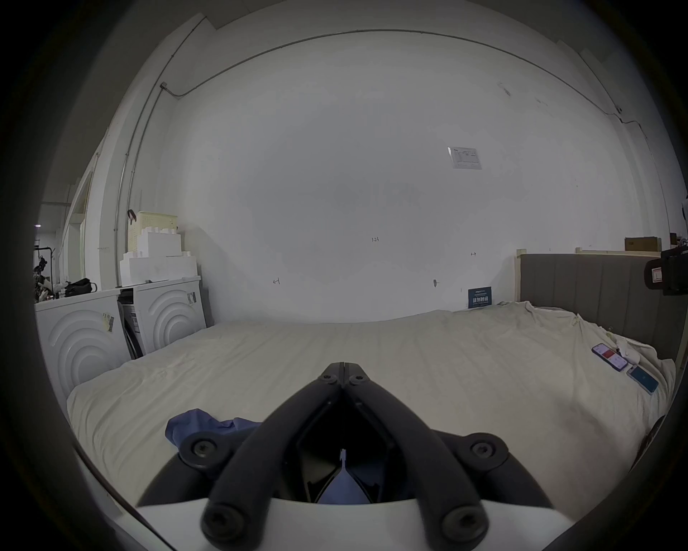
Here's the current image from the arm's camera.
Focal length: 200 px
Seen from the camera, the point at (406, 240) lies at a depth of 113.7 centimetres.
Seen from the camera, the point at (364, 295) lies further off than the point at (455, 379) by about 73.6 centimetres.
The z-distance from the camera to the point at (268, 136) is 118.7 centimetres.
The camera is separated from the point at (515, 217) by 101.3 centimetres.
The depth of the point at (234, 190) is 125.5 centimetres.
From the lens, the point at (452, 288) is about 112.0 centimetres away.
